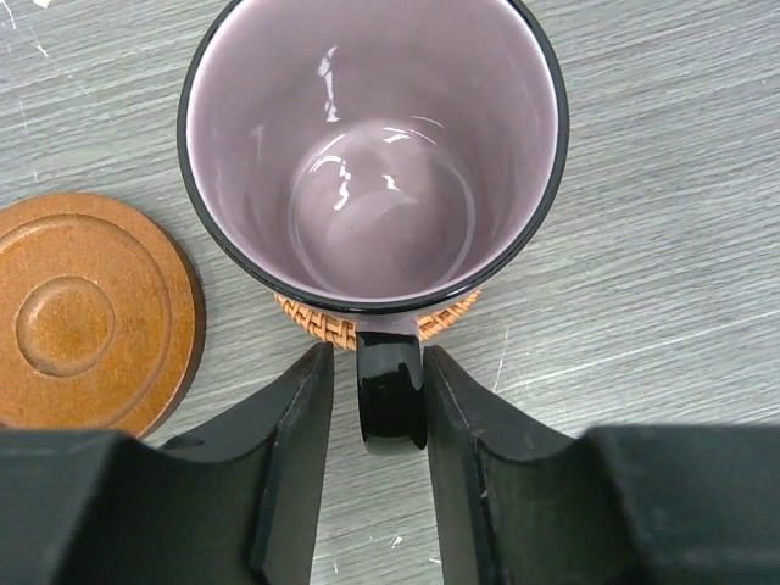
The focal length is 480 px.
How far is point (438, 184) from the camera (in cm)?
16.8
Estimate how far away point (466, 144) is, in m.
0.155
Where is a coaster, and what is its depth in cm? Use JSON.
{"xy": [101, 299], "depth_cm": 19.2}
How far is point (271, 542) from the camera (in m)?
0.073
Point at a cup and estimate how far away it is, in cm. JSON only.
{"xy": [372, 145], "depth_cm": 16.6}
